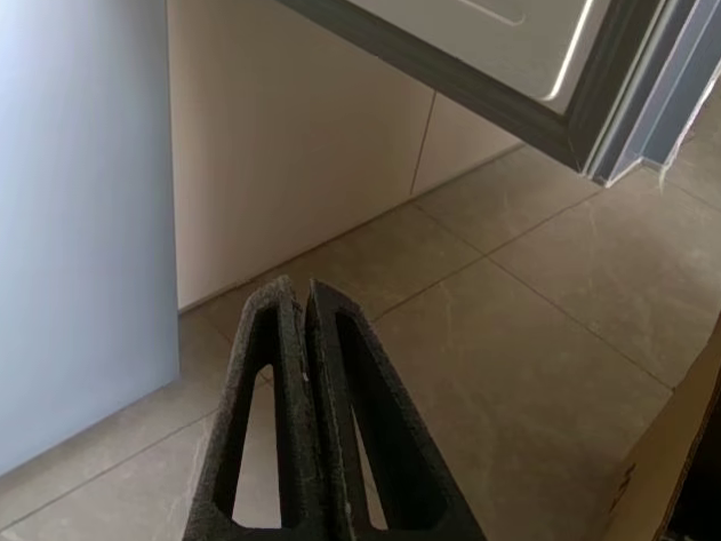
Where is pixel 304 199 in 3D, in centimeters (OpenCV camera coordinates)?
(-10.9, -13.1, 138.1)

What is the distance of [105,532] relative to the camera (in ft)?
3.455

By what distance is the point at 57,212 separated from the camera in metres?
0.872

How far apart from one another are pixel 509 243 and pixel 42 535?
1.134 meters

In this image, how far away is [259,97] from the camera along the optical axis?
3.735 ft

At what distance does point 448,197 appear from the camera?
177.7cm

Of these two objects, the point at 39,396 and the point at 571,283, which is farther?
the point at 571,283

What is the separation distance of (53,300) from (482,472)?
74.9 centimetres

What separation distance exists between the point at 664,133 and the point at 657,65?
5.7 cm

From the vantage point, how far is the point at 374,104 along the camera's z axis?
1.371 metres

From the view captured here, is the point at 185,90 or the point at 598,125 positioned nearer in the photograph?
the point at 598,125

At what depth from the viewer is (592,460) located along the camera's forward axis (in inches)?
51.90

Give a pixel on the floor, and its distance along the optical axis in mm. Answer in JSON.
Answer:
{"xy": [510, 360], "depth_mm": 1453}

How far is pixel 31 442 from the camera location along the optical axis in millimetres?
1060

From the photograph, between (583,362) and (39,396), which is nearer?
(39,396)

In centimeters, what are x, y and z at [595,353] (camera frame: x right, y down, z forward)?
(44.4, 16.3, 150.2)

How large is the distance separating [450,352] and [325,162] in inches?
16.92

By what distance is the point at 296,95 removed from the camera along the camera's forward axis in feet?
3.948
